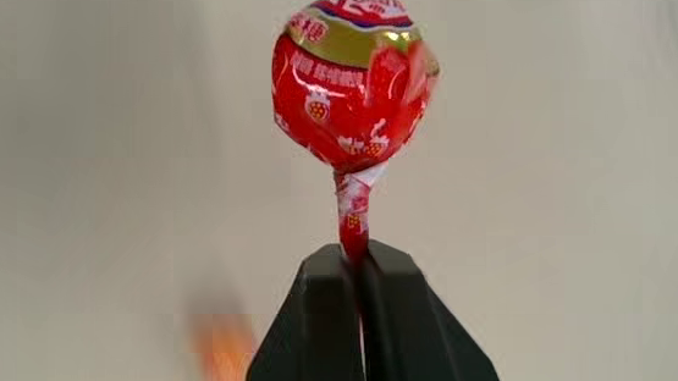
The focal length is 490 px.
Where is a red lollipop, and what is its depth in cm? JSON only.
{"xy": [352, 76], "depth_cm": 7.9}
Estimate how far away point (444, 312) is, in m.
0.07
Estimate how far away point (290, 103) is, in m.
0.08
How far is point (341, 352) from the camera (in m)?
0.07
